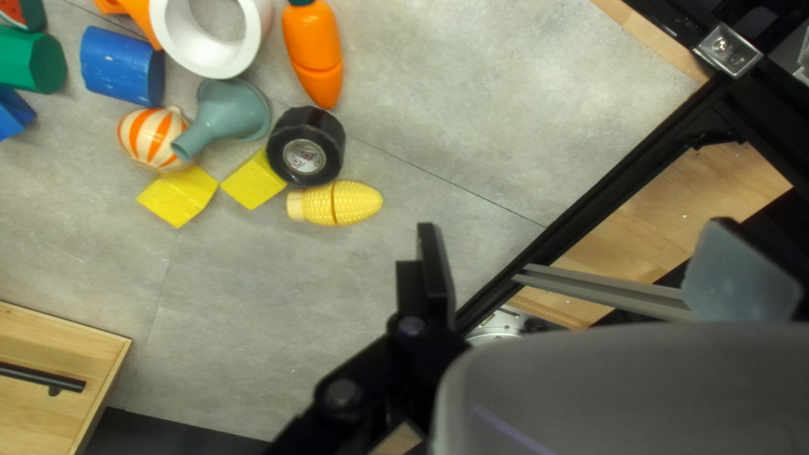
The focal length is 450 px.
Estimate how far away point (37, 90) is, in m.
0.298
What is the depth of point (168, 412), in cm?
70.3
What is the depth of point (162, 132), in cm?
31.2
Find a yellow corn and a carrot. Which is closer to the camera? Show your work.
Yellow corn: pixel (336, 203), depth ≈ 36.2 cm
Carrot: pixel (314, 52), depth ≈ 28.0 cm
Depths: 28.0 < 36.2
Closer: carrot
